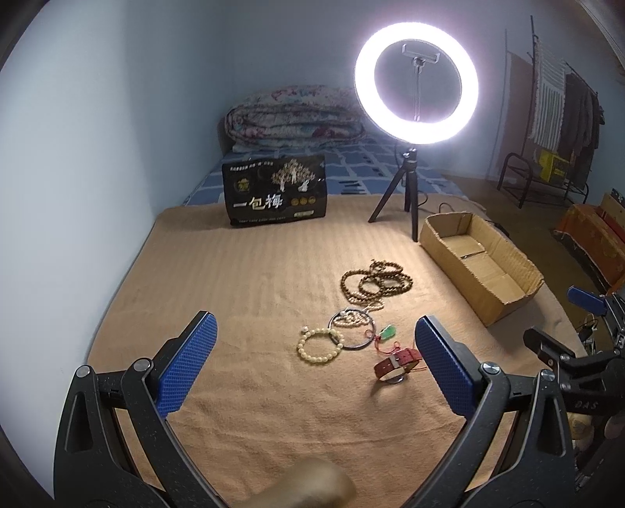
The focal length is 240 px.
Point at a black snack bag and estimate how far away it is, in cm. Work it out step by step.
Pixel: (263, 191)
Edge pixels: (224, 195), (326, 185)
Apparent size = √((326 − 224)² + (195 − 185)²) = 102 px
Physical size ≈ 23.4 cm
Depth = focal length × physical size ÷ apparent size = 240 × 23.4 ÷ 102 = 55.1 cm
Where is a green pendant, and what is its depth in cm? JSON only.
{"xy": [389, 330], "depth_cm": 32.7}
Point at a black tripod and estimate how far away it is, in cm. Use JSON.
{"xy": [409, 168], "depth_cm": 47.2}
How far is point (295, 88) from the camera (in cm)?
99.4
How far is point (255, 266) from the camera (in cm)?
44.7
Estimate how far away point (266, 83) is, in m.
1.276
